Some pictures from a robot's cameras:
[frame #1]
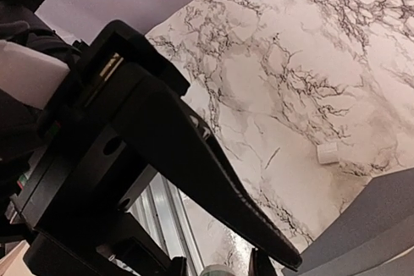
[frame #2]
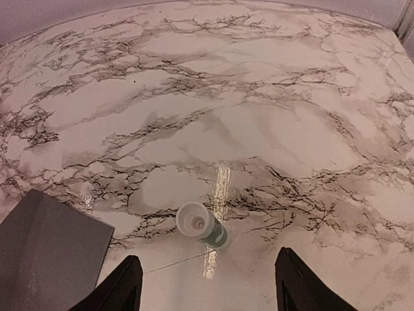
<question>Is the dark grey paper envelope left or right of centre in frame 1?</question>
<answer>Right</answer>
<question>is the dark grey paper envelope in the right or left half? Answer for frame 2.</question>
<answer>Left</answer>
